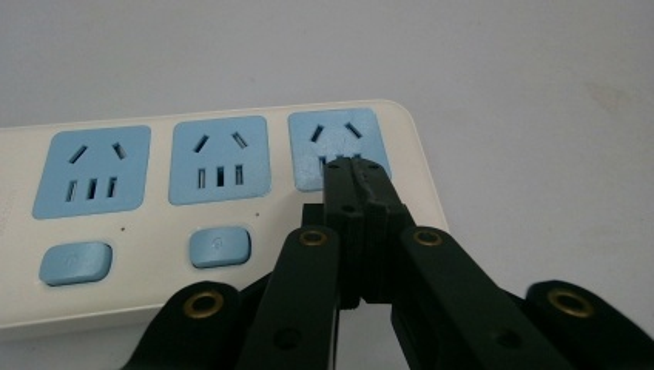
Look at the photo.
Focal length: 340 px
Comparing pixel 136,245 with pixel 329,30, the nearer to the camera is pixel 136,245.
Of pixel 418,279 and pixel 485,174, nearest the camera position is pixel 418,279.
Pixel 121,131 lies at roughly 12.1 cm from the camera.
